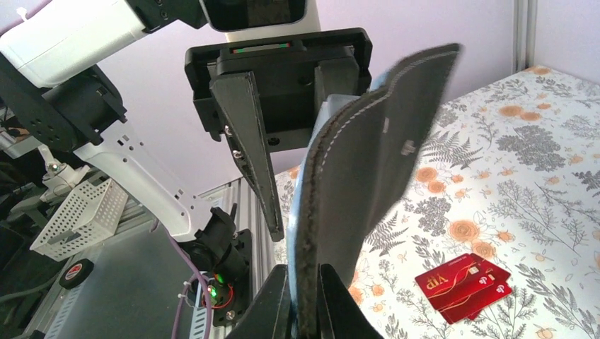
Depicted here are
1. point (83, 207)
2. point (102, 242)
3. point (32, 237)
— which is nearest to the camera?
point (102, 242)

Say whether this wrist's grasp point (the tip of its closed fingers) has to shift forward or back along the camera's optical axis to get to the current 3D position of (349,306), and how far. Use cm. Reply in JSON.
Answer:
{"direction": "back", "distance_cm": 3.1}

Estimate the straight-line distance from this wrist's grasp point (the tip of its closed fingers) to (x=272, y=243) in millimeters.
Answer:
522

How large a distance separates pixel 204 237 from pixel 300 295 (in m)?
0.43

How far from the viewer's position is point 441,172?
1.876 feet

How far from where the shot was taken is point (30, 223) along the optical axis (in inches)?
74.56

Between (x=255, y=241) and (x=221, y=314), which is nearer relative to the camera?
(x=221, y=314)

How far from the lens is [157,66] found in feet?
2.10

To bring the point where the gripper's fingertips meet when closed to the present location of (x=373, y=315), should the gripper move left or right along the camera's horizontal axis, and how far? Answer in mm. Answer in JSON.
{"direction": "right", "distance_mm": 100}

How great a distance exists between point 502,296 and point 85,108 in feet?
1.82

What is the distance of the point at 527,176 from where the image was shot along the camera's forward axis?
0.49 m

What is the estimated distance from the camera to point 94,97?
1.181ft

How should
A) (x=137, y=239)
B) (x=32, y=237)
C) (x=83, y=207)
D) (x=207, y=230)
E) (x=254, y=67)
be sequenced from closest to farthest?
(x=254, y=67)
(x=207, y=230)
(x=137, y=239)
(x=83, y=207)
(x=32, y=237)

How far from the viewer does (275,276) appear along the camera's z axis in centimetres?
8.2

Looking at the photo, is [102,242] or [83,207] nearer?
[102,242]

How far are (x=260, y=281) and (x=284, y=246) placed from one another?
0.08 meters

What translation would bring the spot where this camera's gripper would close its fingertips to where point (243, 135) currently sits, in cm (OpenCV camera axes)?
(-2.9, -5.1, 4.5)

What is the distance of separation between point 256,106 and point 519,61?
2.759 feet

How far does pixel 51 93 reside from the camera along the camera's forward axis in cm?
33.0

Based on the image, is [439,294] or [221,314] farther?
[221,314]

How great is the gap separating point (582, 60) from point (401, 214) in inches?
19.32

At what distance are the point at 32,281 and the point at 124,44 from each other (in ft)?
6.18

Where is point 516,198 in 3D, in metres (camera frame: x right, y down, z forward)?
(0.337, 0.042, 0.473)

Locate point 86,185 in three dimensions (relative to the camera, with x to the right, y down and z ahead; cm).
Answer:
(-76.4, 4.7, 107.1)

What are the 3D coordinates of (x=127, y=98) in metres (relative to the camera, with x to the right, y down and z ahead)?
(-0.386, -0.164, 0.668)

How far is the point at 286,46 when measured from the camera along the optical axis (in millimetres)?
159

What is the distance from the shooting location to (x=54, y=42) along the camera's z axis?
0.28 meters
